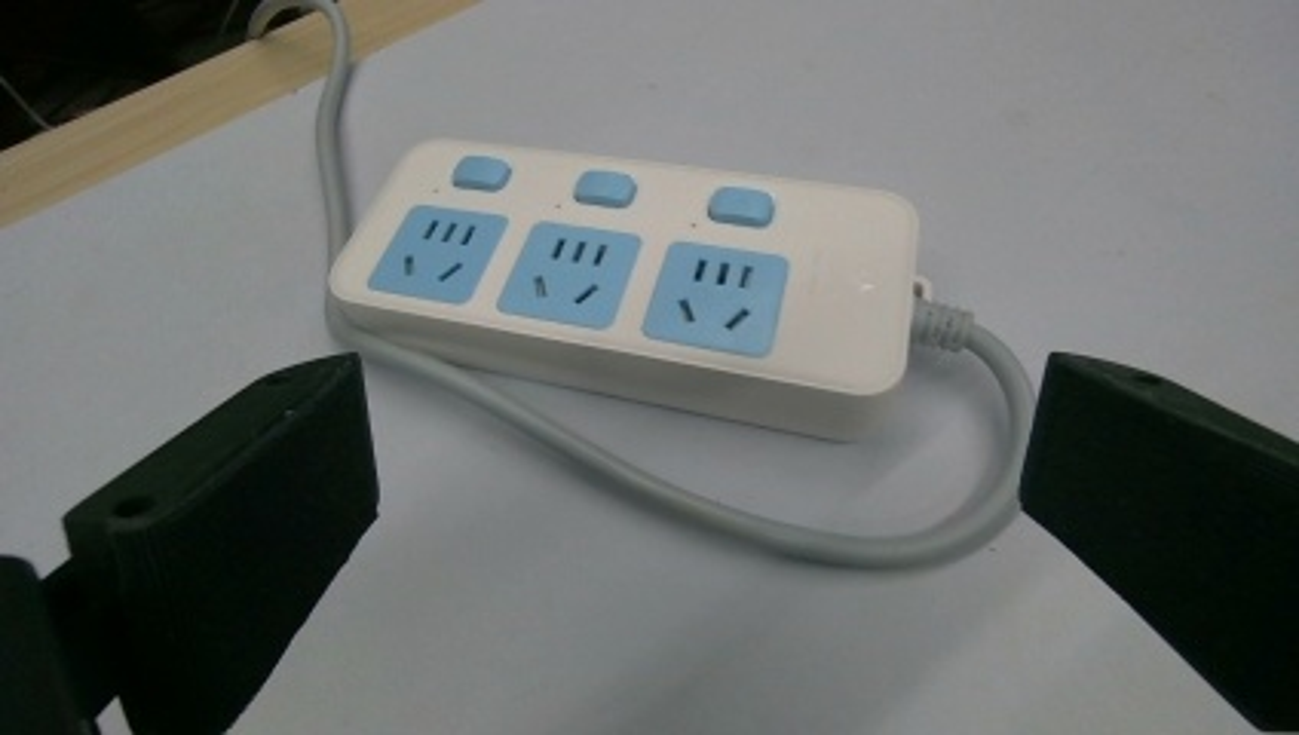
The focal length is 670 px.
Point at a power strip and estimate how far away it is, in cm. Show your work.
Pixel: (629, 301)
Endpoints: (345, 252), (911, 321)
Size in pixels = sqrt((911 - 345)^2 + (321 - 252)^2) = 570 px
Real size ≈ 16.5 cm
Depth = focal length * real size / size in pixels = 670 * 16.5 / 570 = 19.4 cm
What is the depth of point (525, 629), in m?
0.17
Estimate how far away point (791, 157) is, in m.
0.24
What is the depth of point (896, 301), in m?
0.17
